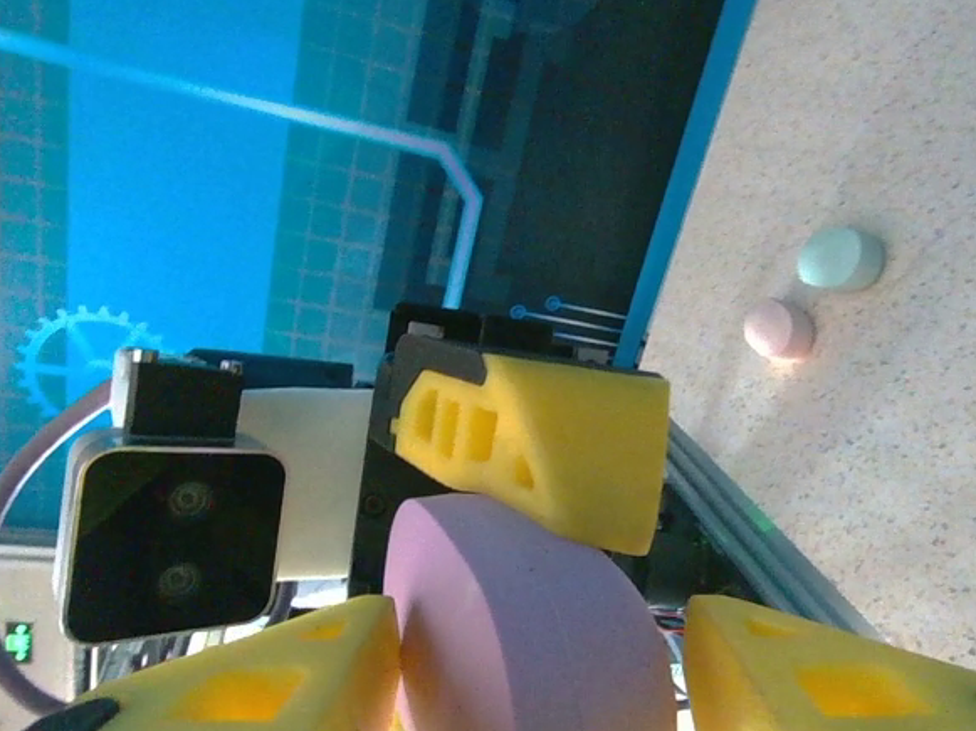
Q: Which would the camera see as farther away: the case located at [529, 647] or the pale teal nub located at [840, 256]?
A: The pale teal nub.
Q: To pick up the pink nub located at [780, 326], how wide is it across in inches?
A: 2.1 inches.
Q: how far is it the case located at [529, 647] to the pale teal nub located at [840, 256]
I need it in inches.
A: 16.9 inches.
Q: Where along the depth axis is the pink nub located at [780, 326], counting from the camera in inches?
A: 19.0 inches.
